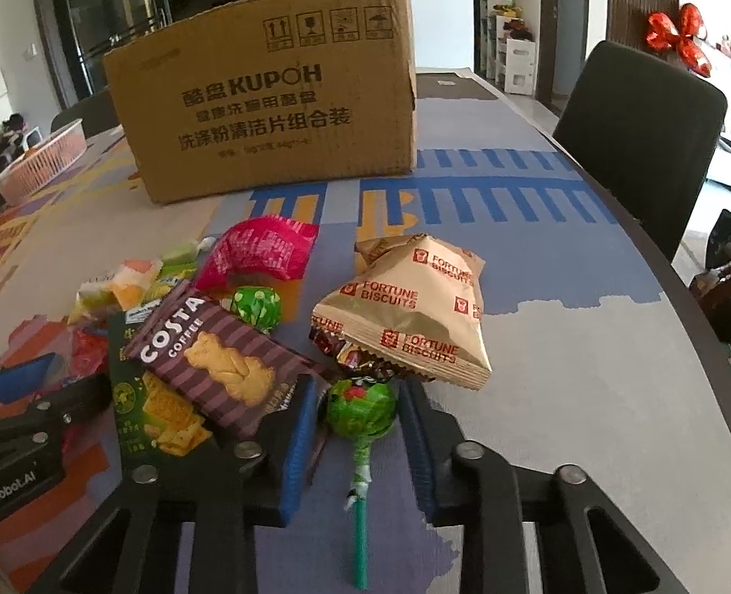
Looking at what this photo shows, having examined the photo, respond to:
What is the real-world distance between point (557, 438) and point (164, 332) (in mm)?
164

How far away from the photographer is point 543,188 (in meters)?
0.24

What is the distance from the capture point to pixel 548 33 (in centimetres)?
222.3

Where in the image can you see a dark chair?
(641, 132)

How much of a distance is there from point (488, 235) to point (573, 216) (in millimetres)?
75

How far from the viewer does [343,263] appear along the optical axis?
195 mm

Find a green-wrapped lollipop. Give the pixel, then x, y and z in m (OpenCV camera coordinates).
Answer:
[358, 410], at (-0.002, 0.037, 0.109)

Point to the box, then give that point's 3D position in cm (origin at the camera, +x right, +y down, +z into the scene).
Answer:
[267,110], at (-6.8, -12.9, 21.1)

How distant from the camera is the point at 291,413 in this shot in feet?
0.31

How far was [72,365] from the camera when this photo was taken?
0.14 metres

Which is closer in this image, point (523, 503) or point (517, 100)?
point (523, 503)

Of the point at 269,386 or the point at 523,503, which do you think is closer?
the point at 523,503

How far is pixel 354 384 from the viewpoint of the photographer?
0.12m

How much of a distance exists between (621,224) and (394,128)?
18.2cm

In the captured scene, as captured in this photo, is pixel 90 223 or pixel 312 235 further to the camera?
pixel 90 223

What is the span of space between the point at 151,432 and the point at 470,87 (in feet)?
1.88

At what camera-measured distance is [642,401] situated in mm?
119

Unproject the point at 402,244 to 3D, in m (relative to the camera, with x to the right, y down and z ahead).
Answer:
(0.015, -0.022, 0.143)

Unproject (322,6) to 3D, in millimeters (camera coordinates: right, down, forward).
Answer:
(-25, -177, 157)

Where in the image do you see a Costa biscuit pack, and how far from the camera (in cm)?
(216, 360), 12.3 cm

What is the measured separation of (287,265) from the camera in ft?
0.55
